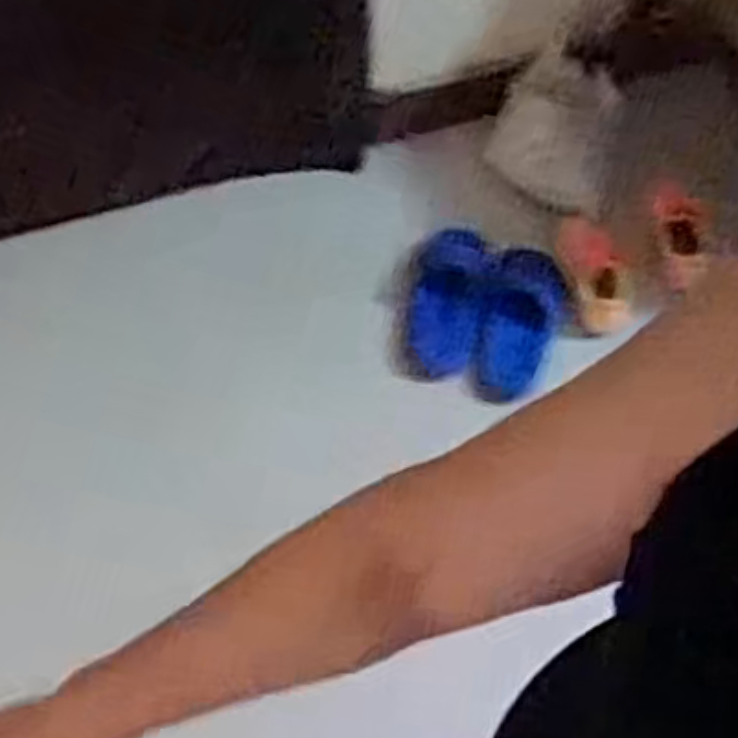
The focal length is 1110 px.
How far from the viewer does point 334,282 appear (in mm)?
2166

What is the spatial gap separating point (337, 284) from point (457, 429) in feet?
1.53

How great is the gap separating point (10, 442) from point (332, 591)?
6.060 ft

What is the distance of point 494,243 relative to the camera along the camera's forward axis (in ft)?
6.50

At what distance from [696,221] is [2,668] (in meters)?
1.75

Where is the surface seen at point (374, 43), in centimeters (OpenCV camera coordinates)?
(1.0, -52.9, 183.0)

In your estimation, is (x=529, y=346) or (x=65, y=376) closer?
(x=529, y=346)

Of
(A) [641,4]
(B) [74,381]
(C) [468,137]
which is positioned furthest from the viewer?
(B) [74,381]

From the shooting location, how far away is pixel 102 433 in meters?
2.29

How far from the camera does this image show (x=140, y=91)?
1837mm

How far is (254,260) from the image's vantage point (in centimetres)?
213.0

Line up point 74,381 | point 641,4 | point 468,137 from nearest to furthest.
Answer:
point 641,4 → point 468,137 → point 74,381

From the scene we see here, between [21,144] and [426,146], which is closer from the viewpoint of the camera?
[21,144]

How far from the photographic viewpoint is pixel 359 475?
96.89 inches

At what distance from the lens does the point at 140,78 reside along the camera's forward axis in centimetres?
182.2

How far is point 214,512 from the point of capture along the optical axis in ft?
8.04

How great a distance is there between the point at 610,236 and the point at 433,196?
0.32m

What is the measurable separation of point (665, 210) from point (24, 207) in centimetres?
109.9

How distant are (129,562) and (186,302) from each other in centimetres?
65.3

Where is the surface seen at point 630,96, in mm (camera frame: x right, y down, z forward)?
(463, -481, 1962)

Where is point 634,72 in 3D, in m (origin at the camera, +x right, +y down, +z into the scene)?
(0.490, -0.547, 2.053)

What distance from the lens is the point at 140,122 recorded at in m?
1.90

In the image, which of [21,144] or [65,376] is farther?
[65,376]
